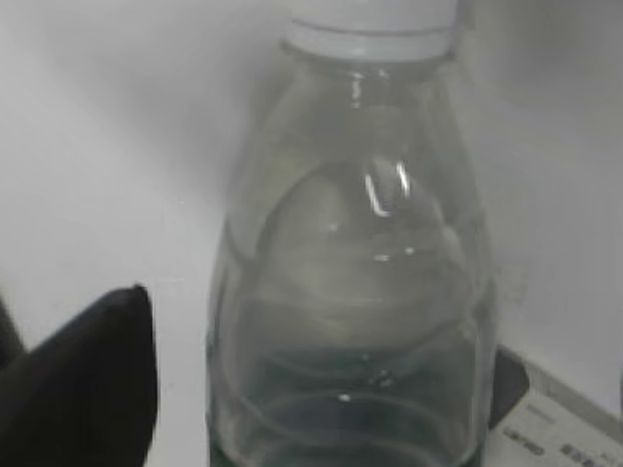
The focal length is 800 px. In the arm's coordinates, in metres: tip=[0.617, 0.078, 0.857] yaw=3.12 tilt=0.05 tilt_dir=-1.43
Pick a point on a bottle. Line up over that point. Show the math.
Bottle: pixel (299, 443)
Going straight down, the gripper lands at: (385, 164)
Error right in the image ≈ -0.017 m
Error up in the image ≈ -0.041 m
Image right, in the arm's axes = (cos(yaw), sin(yaw)) = (cos(3.12), sin(3.12)) = (-1.000, 0.022)
Image up, in the arm's axes = (-sin(yaw), cos(yaw)) = (-0.022, -1.000)
Move = error right · image right + error up · image up = -0.017 · (-1.000, 0.022) + (-0.041) · (-0.022, -1.000) = (0.018, 0.041) m
Goal = tip + move = (0.617, 0.078) + (0.018, 0.041) = (0.635, 0.119) m
Distance to move = √(0.018² + 0.041²) = 0.045 m
Lined up before moving (within 0.02 m)? 0.045 ≥ 0.02, so no
